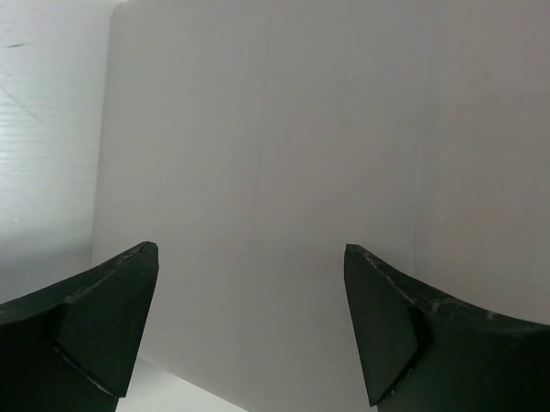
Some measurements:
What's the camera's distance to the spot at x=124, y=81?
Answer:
approximately 25 centimeters
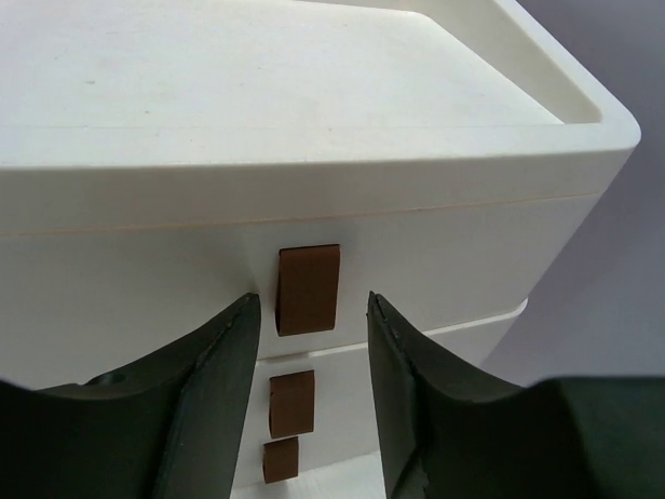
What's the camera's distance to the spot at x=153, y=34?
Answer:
approximately 17 centimeters
